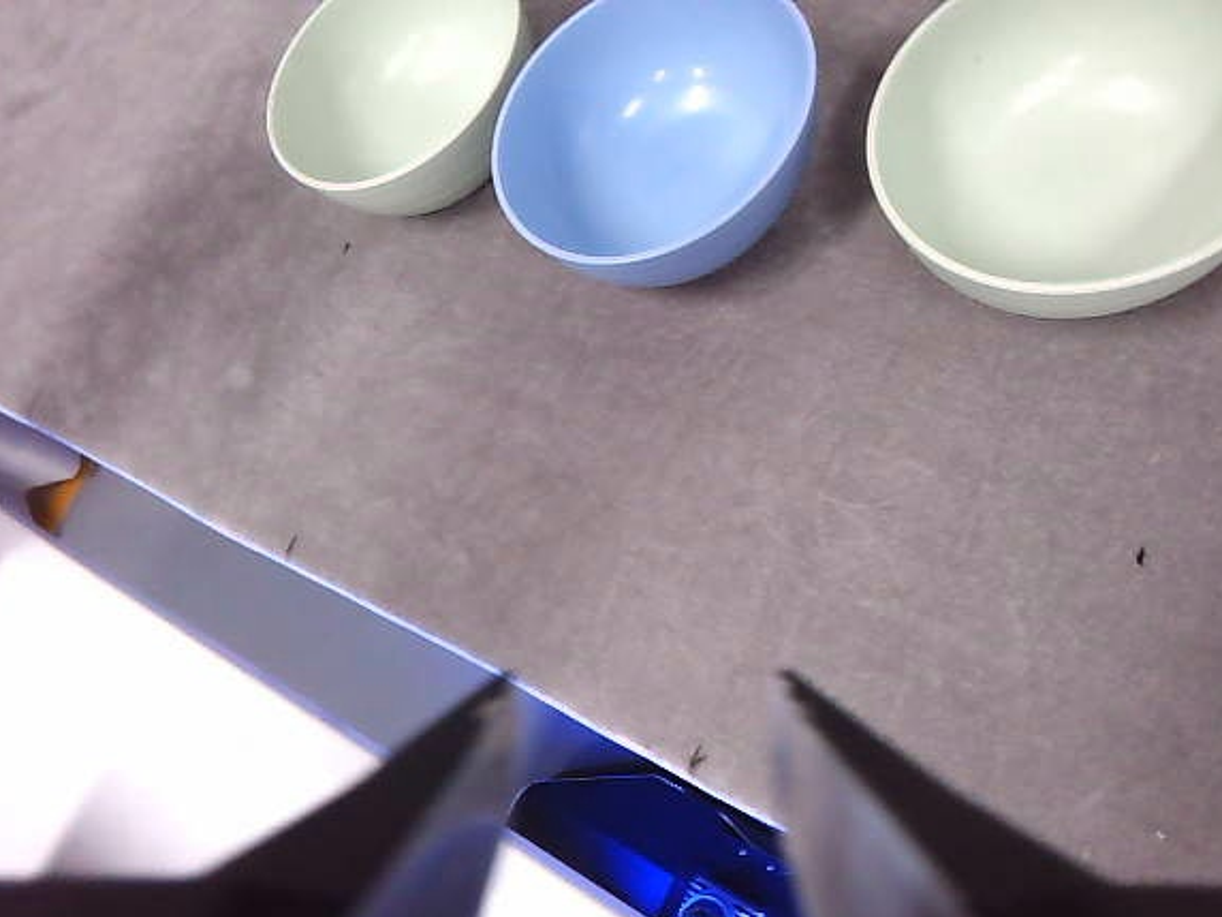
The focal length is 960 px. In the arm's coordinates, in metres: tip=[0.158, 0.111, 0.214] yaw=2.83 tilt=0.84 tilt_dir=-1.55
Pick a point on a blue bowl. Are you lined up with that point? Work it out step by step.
Blue bowl: pixel (652, 148)
Where the gripper would land, going straight down: (853, 830)
Gap right in the picture ≈ -0.066 m
Gap up in the picture ≈ 0.292 m
Picture right, in the arm's axes = (cos(yaw), sin(yaw)) = (cos(2.83), sin(2.83)) = (-0.952, 0.307)
Picture up, in the arm's axes = (-sin(yaw), cos(yaw)) = (-0.307, -0.952)
Move = gap right × picture right + gap up × picture up = -0.066 × (-0.952, 0.307) + 0.292 × (-0.307, -0.952) = (-0.027, -0.298) m
New position = tip + move = (0.158, 0.111) + (-0.027, -0.298) = (0.131, -0.187) m
Distance to move = √((-0.027)² + (-0.298)²) = 0.299 m
Lined up (within 0.02 m)? 0.299 ≥ 0.02, so no
